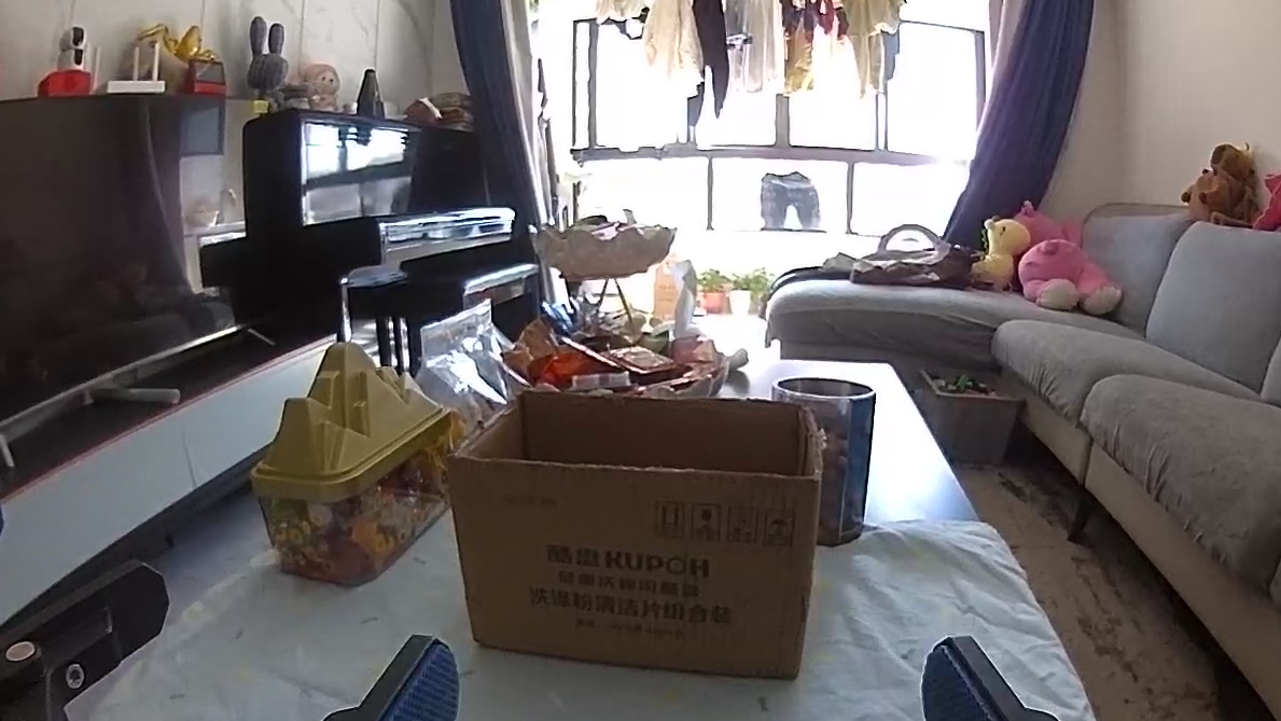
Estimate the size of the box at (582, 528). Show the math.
Physical span: about 22.5 cm
Edges: (456, 521), (812, 542)
Span in pixels = sqrt((812 - 456)^2 + (542 - 521)^2) = 357 px
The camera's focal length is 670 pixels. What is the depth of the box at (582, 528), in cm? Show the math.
Depth = focal length * physical span / span in pixels = 670 * 22.5 / 357 = 42.2 cm
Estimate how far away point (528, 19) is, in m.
2.53
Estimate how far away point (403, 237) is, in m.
1.79
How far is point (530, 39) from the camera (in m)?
2.56
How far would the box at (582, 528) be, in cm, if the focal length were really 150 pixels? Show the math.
Depth = focal length * physical span / span in pixels = 150 * 22.5 / 357 = 9.5 cm
